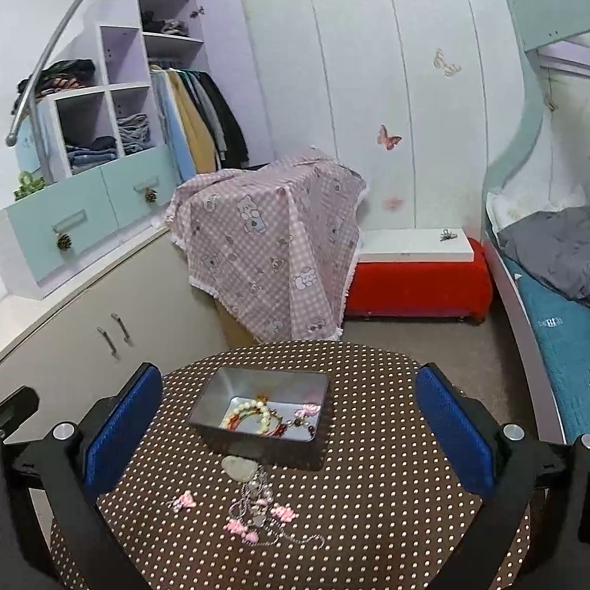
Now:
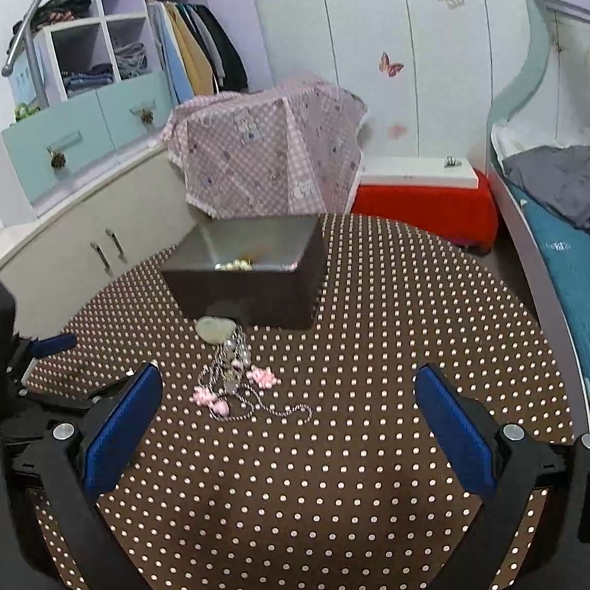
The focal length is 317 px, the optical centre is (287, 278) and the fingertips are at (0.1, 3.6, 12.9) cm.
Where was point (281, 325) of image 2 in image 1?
[297, 466]
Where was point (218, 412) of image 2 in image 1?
[249, 540]
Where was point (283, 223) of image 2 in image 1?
[298, 373]
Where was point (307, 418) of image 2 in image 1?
[320, 544]
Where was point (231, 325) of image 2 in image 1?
[253, 465]
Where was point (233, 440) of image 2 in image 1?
[263, 560]
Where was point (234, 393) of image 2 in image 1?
[261, 525]
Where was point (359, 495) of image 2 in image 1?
out of view
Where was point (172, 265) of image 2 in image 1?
[198, 416]
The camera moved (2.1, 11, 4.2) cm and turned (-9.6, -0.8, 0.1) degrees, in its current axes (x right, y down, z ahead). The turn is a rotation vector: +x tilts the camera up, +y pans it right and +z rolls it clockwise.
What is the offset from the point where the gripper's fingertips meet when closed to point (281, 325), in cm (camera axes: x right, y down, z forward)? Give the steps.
Match in image 1: (297, 466)
Lens distortion: too large to triangulate
Depth ≈ 28.7 cm
Right of the camera = (x − centre x) × depth / focal length = (281 − 287) × 28.7 / 317 = -0.5 cm
Down from the camera = (y − centre y) × depth / focal length = (325 − 278) × 28.7 / 317 = 4.3 cm
Offset = (right, down, depth) − fingertips = (-0.5, 4.3, 28.7) − (0.1, 3.6, 12.9) = (-0.6, 0.7, 15.8) cm
Is that point where the fingertips would close? no
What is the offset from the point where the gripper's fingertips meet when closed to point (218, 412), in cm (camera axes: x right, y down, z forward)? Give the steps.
Match in image 1: (249, 540)
Lens distortion: too large to triangulate
Depth ≈ 22.3 cm
Right of the camera ≈ -5.3 cm
Down from the camera ≈ 10.3 cm
Offset = (right, down, depth) − fingertips = (-5.3, 10.3, 22.3) − (0.1, 3.6, 12.9) = (-5.4, 6.7, 9.4) cm
Is that point where the fingertips would close? no
